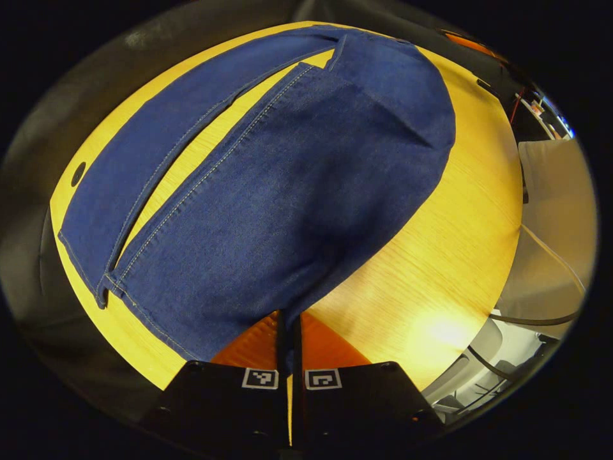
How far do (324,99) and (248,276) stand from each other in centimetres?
18.4

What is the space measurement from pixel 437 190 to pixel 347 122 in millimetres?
100

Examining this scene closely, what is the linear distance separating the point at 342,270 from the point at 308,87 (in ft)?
0.62

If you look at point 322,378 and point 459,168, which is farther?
point 459,168

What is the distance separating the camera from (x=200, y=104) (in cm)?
17.2

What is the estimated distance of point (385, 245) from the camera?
14.0 cm

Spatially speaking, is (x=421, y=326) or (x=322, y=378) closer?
(x=322, y=378)

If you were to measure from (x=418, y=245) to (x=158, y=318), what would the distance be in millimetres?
231

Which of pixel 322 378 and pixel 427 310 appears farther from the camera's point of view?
pixel 427 310

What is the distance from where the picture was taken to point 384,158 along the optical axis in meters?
0.14

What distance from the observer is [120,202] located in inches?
6.20

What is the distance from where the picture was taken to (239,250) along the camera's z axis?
138 millimetres

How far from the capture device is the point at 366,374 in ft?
0.19

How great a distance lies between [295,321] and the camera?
12.0 cm

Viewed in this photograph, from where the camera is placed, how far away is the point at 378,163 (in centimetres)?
14.3

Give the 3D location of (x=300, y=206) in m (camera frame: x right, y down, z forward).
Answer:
(-0.004, -0.018, 0.141)

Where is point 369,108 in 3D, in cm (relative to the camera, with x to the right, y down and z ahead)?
(6.0, -12.6, 15.0)

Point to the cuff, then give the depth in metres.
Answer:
(172,340), 0.129 metres
